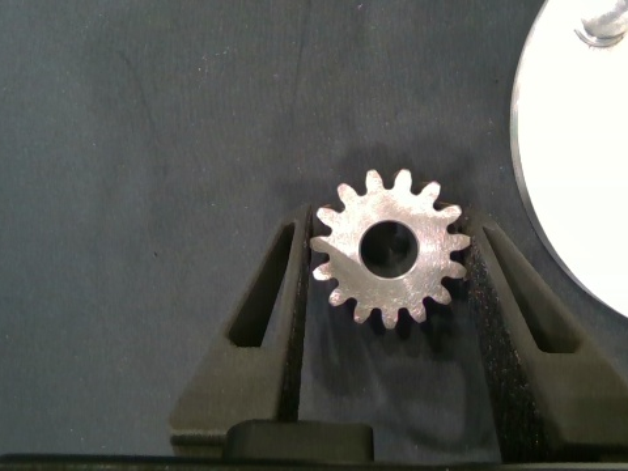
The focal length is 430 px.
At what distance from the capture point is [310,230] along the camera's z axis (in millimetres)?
123

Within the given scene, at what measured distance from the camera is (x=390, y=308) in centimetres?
11.7

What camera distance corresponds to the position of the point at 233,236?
0.451 feet

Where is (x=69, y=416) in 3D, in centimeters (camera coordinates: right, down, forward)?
(-8.3, 6.2, 15.2)

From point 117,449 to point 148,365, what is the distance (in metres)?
0.033

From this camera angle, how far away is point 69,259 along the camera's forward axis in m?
0.145

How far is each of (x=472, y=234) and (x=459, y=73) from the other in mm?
51

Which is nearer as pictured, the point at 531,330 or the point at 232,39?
the point at 531,330

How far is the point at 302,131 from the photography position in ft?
0.431

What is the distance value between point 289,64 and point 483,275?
84 millimetres

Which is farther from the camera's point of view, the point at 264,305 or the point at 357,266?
the point at 357,266

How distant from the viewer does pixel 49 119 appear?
0.140m

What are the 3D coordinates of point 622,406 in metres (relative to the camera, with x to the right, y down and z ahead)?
(0.049, 0.027, 0.063)

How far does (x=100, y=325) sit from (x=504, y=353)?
0.415 feet

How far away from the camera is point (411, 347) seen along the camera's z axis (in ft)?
0.444

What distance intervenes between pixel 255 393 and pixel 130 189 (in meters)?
0.094

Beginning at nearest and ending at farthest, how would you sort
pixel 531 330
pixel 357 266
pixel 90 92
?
1. pixel 531 330
2. pixel 357 266
3. pixel 90 92

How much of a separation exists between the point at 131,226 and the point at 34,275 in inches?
1.47

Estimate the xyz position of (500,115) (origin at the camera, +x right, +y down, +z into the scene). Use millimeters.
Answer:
(57, -36, 124)

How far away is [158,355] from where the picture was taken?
5.72 inches

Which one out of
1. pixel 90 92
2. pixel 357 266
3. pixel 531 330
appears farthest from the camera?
pixel 90 92

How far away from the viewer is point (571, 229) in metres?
0.120

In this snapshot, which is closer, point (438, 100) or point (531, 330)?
point (531, 330)
